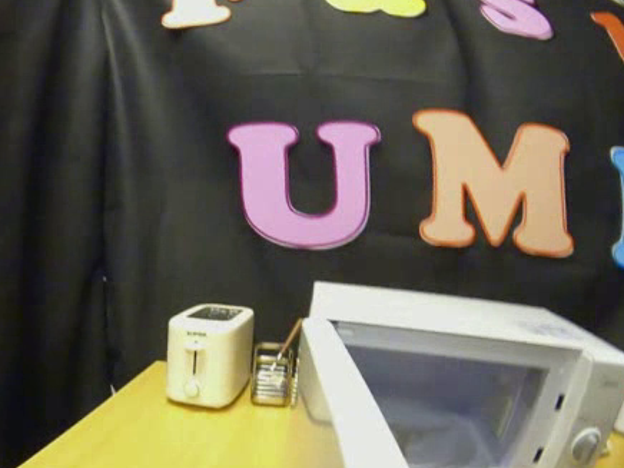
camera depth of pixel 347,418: 237 mm
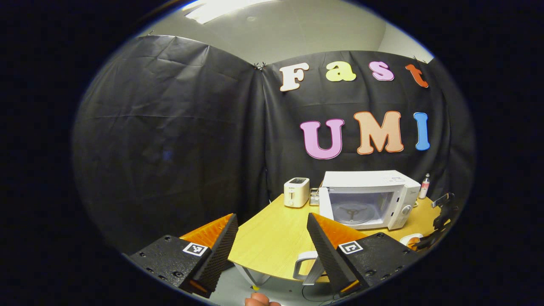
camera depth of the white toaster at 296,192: 698 mm
